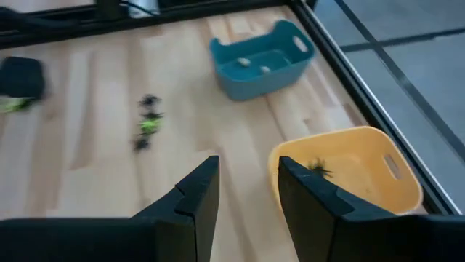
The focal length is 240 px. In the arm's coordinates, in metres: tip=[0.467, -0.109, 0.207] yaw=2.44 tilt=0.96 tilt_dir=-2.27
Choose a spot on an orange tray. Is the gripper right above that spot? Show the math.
Orange tray: pixel (349, 171)
Going straight down, the gripper lands at: (241, 242)
Gap right in the image ≈ 0.148 m
Gap up in the image ≈ 0.086 m
Image right, in the arm's axes = (cos(yaw), sin(yaw)) = (cos(2.44), sin(2.44)) = (-0.764, 0.645)
Image up, in the arm's axes = (-sin(yaw), cos(yaw)) = (-0.645, -0.764)
Move = gap right * image right + gap up * image up = 0.148 * (-0.764, 0.645) + 0.086 * (-0.645, -0.764) = (-0.169, 0.030) m
Target = tip + move = (0.467, -0.109) + (-0.169, 0.030) = (0.298, -0.079) m
Length of the move = sqrt((-0.169)^2 + 0.030^2) = 0.172 m
Lined up (within 0.02 m)? 0.172 >= 0.02, so no
